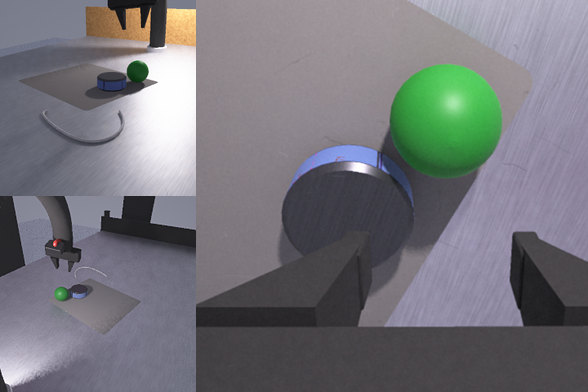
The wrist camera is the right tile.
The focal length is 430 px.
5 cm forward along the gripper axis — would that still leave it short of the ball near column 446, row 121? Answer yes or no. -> Yes
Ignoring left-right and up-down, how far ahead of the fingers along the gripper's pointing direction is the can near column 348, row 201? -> 12.7 cm in the pointing direction.
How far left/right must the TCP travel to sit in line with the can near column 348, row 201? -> It comes to 5.9 cm to the left.
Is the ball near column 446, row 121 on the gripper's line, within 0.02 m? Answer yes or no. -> No
